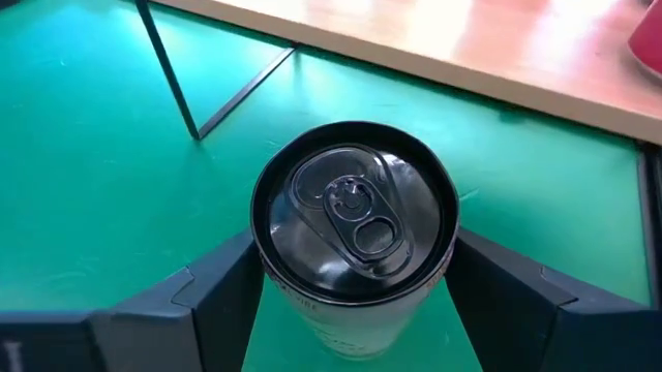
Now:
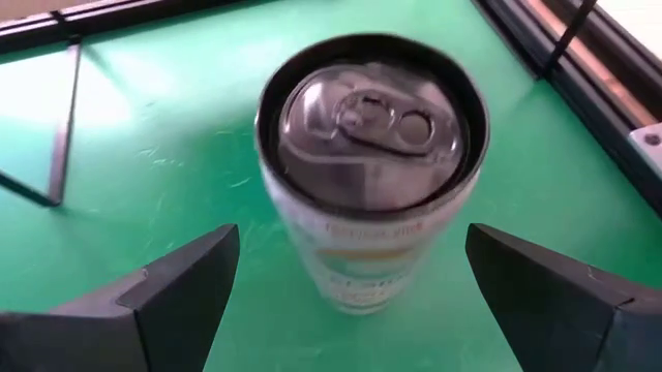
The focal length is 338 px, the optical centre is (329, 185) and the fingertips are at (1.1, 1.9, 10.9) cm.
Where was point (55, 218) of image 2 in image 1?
[191, 146]
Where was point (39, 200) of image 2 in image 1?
[192, 130]
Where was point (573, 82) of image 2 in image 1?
out of view
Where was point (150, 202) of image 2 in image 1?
[246, 177]
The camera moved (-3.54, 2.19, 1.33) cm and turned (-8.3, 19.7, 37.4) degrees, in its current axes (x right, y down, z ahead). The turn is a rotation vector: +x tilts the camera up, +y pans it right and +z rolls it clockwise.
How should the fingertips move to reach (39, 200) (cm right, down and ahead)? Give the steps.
In image 1: (192, 130)
Lens distortion: small
Without the rotation = (192, 130) rotated by (8.3, -19.7, -37.4) degrees = (7, 227)
Disparity in x = 7 - 39 = -32 px
Pixels from centre = 7 - 329 = -322 px
Depth = (focal length · move right - pixels from centre · move ahead) / disparity = (338 · (-3.54) - (-322) · 1.33) / (-32) = (-1196.52 - (-428.26)) / (-32) = -768.26 / (-32) = 24.0 cm
Right of the camera ≈ -20.9 cm
Down from the camera ≈ 1.1 cm
Offset = (right, down, depth) - fingertips = (-20.9, 1.1, 24.0) - (1.1, 1.9, 10.9) = (-22.0, -0.8, 13.1) cm
Between the fingers? no
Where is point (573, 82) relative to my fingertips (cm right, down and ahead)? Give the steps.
In image 1: out of view, so can't triangulate
Estimated depth ≈ 26.5 cm
Right of the camera ≈ 19.4 cm
Down from the camera ≈ -8.2 cm
Offset = (right, down, depth) - fingertips = (19.4, -8.2, 26.5) - (1.1, 1.9, 10.9) = (18.3, -10.1, 15.6) cm
Between the fingers? no
